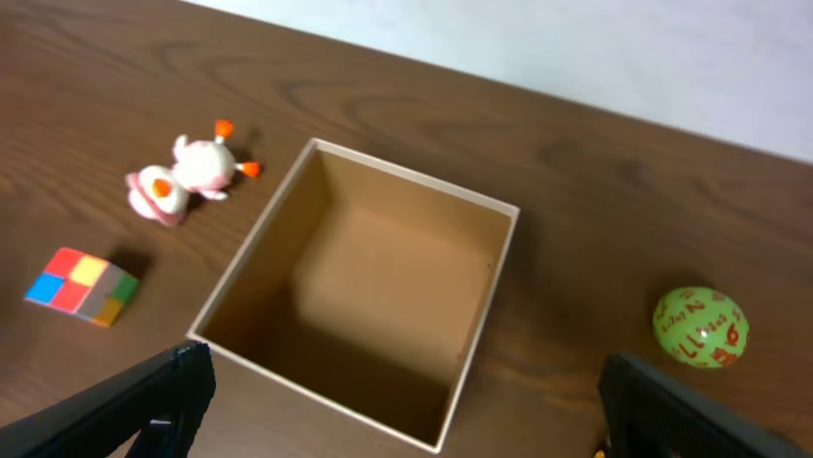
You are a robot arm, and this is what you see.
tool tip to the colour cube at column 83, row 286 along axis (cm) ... 22.3
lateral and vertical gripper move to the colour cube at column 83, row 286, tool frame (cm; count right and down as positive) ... [-27.6, 12.1]
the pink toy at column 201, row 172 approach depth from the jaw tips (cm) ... 31.8
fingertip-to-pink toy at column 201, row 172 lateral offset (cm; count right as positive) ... -20.1
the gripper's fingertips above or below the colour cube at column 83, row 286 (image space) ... below
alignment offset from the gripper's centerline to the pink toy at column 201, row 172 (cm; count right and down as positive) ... [-20.1, 4.8]
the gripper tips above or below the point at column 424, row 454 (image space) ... above
